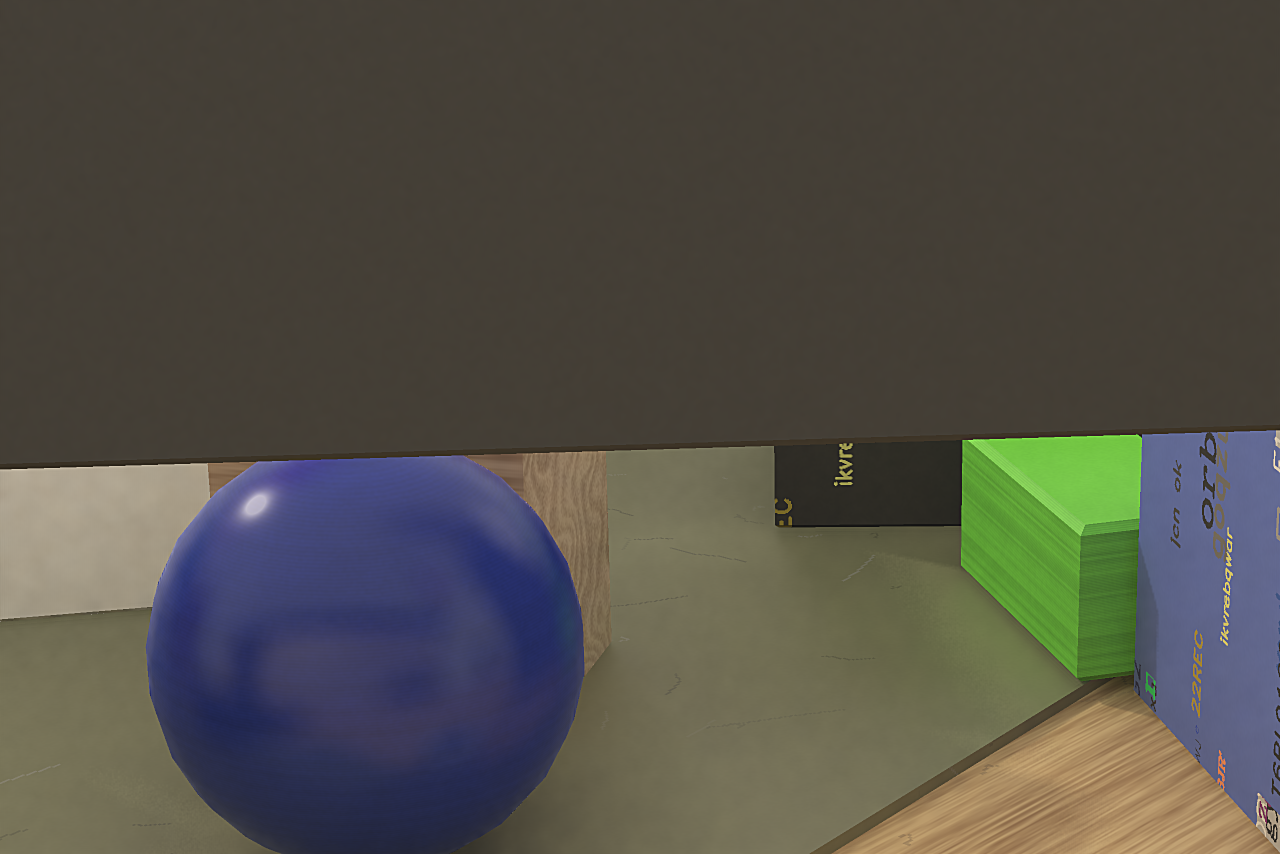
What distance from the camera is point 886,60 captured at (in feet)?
0.964

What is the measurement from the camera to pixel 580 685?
42.5cm

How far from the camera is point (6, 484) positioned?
0.523 m

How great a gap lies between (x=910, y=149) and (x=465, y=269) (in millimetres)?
49

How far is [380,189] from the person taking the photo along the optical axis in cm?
29.7

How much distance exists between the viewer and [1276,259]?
302 mm

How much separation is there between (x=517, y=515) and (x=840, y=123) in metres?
0.135

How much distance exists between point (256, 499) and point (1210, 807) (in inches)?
6.37

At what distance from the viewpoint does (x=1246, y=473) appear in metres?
0.433

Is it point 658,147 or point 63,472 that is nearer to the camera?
point 658,147

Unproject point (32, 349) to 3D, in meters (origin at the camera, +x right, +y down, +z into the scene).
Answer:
(-0.066, -0.008, 0.302)

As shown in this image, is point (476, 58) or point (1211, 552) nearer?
point (476, 58)

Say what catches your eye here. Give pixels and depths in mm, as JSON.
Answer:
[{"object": "ball", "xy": [365, 654], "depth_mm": 394}]

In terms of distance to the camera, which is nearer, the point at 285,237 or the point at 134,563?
the point at 285,237

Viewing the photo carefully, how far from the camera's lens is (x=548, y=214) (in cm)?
29.8

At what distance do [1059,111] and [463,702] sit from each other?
5.68 inches

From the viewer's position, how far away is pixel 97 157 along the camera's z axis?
0.969 ft

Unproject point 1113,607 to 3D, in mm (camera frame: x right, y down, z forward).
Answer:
(83, 32, 488)
